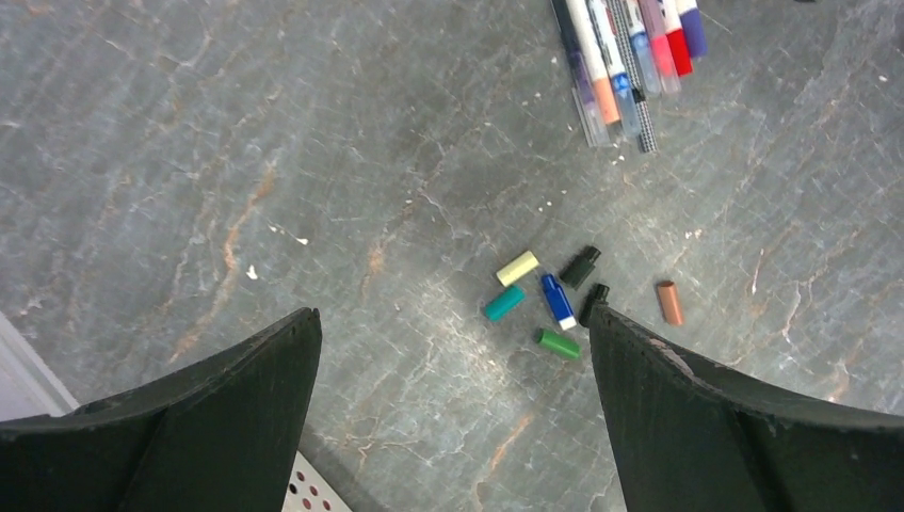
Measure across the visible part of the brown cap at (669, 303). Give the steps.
True size ≈ 3.2 cm
Edge pixels: (665, 282), (675, 325)
Apparent size = √((675 − 665)² + (325 − 282)²) = 44 px
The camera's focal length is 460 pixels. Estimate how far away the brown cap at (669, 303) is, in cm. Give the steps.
Depth = focal length × true size ÷ apparent size = 460 × 3.2 ÷ 44 = 33.5 cm
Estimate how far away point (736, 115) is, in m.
0.325
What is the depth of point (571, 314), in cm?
33.6
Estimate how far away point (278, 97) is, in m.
0.335
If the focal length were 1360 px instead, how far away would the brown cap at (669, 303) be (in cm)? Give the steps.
Depth = focal length × true size ÷ apparent size = 1360 × 3.2 ÷ 44 = 98.9 cm
